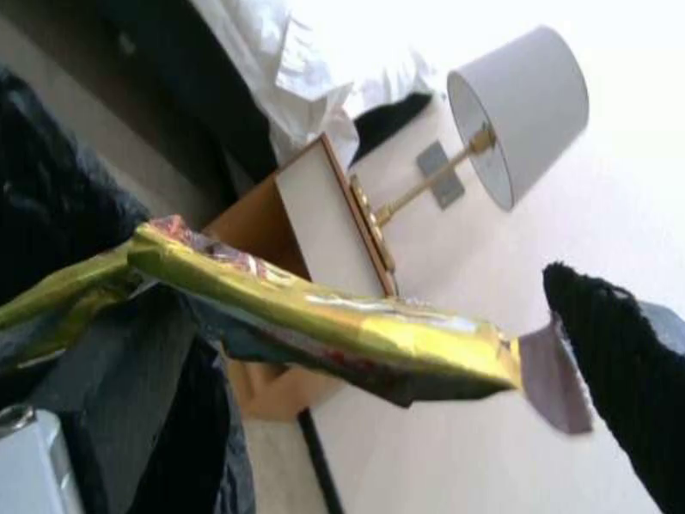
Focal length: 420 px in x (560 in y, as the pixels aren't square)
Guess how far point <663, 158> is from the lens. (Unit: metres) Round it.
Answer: Roughly 1.3 m
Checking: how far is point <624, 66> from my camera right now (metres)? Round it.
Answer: Roughly 1.4 m
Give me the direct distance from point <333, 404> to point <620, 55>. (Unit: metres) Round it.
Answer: Roughly 1.3 m
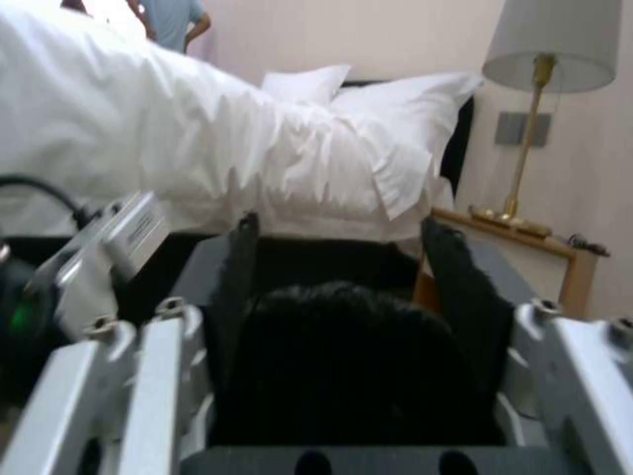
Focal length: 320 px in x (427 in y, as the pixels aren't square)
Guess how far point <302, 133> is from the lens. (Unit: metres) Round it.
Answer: Roughly 0.7 m
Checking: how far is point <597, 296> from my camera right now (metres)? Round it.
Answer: Roughly 1.0 m
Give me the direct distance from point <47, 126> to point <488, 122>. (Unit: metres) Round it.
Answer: Roughly 1.4 m
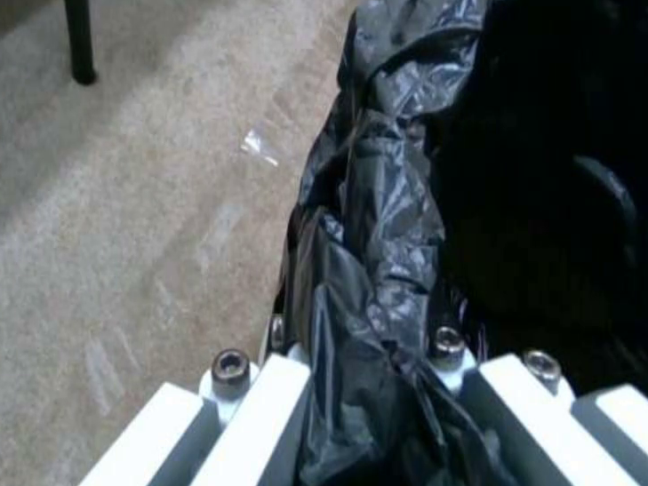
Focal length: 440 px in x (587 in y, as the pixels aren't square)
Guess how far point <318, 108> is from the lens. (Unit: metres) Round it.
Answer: Roughly 0.7 m
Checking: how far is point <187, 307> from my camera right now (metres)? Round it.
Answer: Roughly 0.5 m
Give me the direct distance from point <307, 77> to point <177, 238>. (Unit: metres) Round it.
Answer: Roughly 0.3 m
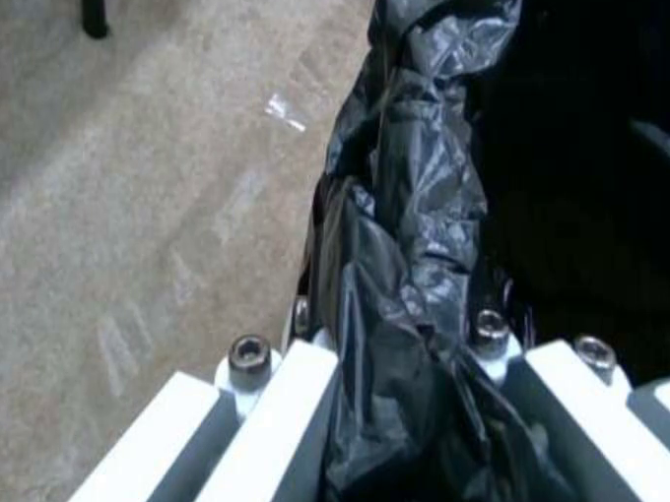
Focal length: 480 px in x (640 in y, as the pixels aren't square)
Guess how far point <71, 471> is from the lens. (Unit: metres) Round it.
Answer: Roughly 0.4 m
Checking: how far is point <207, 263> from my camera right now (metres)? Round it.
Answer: Roughly 0.5 m
